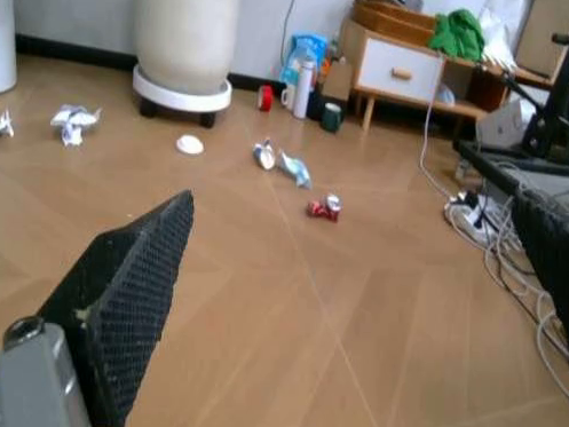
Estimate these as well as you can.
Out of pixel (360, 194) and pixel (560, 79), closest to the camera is pixel (360, 194).
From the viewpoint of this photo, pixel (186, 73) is 4.6 feet away.
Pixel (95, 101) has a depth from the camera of 4.9 feet.
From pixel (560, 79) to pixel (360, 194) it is 3.8 feet.
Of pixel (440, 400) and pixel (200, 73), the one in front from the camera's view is pixel (440, 400).
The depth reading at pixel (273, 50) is 6.5 feet.
